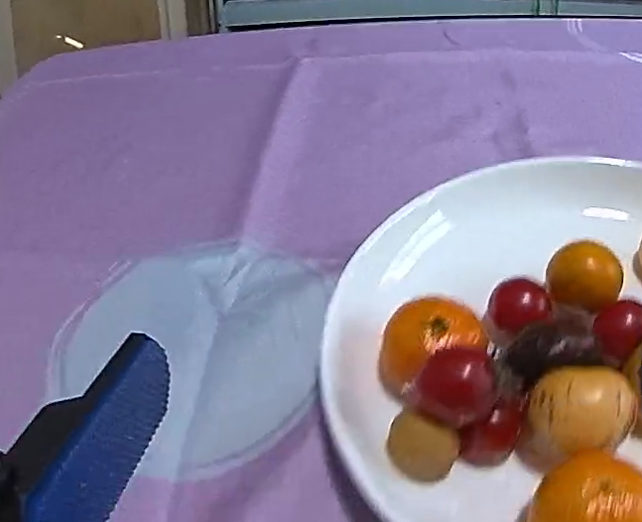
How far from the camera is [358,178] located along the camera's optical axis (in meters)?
0.41

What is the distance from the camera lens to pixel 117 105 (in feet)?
1.74

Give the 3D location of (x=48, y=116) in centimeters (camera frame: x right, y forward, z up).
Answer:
(-26.7, 53.8, 12.9)

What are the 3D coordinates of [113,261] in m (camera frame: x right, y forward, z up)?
(-0.134, 0.378, -0.003)

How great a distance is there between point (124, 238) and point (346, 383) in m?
0.21

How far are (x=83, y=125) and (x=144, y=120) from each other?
63 millimetres

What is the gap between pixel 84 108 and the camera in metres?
0.53

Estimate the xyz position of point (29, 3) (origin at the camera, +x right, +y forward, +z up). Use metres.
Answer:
(-0.683, 1.185, 0.547)

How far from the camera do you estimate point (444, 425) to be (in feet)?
0.75

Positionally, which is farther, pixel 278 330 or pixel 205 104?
pixel 205 104

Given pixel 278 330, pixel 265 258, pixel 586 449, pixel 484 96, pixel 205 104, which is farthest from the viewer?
pixel 205 104

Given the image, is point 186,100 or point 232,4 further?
point 232,4

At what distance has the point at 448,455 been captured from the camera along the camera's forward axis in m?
0.23

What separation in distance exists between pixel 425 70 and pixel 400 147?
11.9 centimetres

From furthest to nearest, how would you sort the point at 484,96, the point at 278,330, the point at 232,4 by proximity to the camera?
the point at 232,4
the point at 484,96
the point at 278,330

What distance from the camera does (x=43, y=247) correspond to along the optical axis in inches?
15.61

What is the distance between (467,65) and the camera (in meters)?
0.50

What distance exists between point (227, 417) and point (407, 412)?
9.5 cm

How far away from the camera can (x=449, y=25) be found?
571 millimetres

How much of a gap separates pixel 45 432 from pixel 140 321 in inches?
10.16

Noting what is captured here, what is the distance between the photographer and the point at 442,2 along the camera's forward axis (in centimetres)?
120.3

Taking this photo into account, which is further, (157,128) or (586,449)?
(157,128)

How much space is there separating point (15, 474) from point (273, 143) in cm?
39.3
